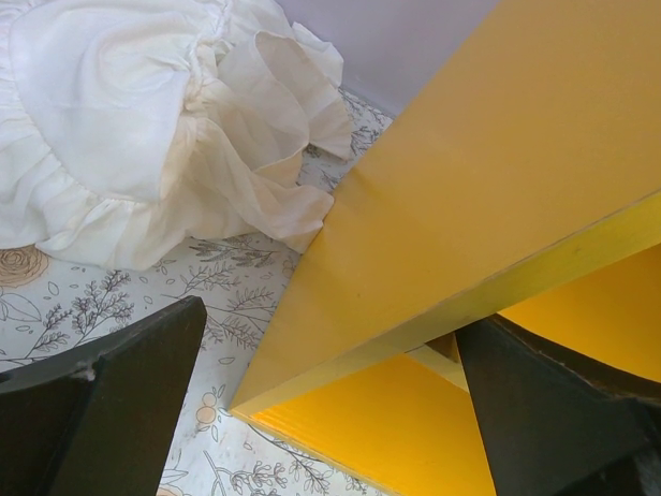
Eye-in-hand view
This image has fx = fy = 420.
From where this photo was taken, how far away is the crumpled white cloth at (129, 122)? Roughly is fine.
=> Roughly 24 centimetres from the viewpoint.
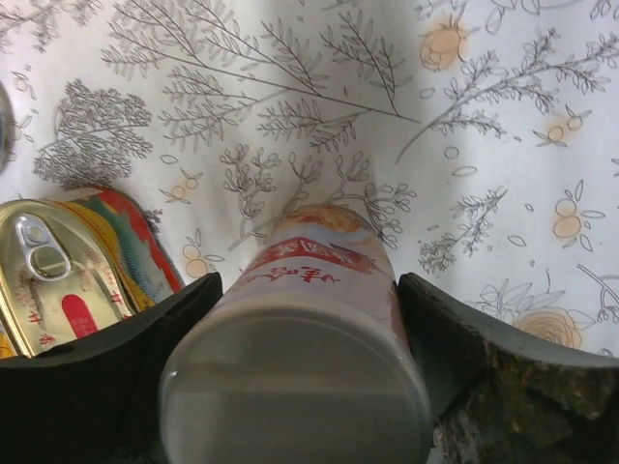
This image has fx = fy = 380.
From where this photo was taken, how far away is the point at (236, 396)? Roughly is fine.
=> Roughly 8 centimetres from the viewpoint.
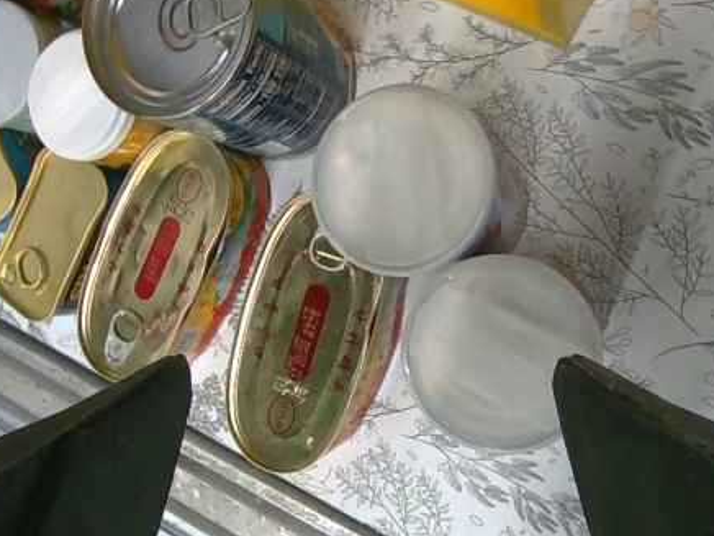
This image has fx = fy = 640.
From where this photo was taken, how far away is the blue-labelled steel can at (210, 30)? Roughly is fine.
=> Roughly 26 centimetres from the viewpoint.
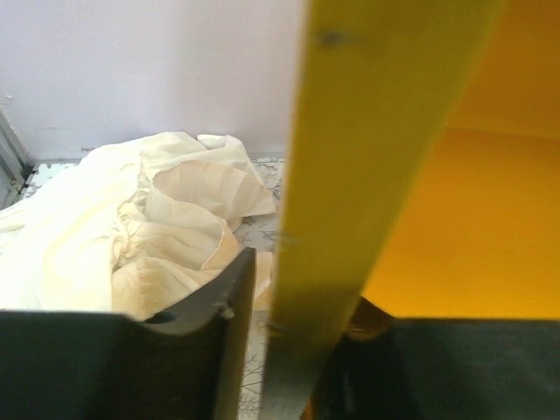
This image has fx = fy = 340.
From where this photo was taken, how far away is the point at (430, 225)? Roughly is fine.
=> Roughly 19 centimetres from the viewpoint.
